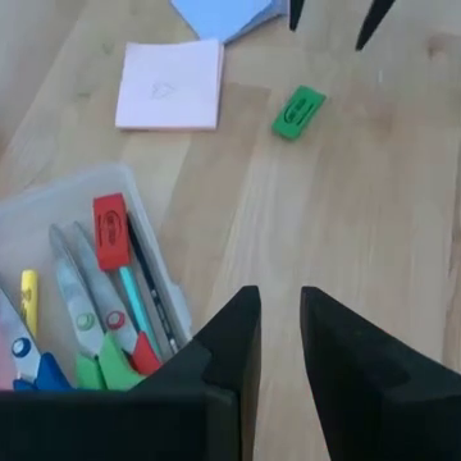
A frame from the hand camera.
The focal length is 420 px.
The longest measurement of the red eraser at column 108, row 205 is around 0.05 m.
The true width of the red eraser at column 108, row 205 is 0.02 m.
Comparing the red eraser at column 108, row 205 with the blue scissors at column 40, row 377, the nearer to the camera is the blue scissors.
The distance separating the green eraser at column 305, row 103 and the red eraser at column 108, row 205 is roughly 0.16 m.
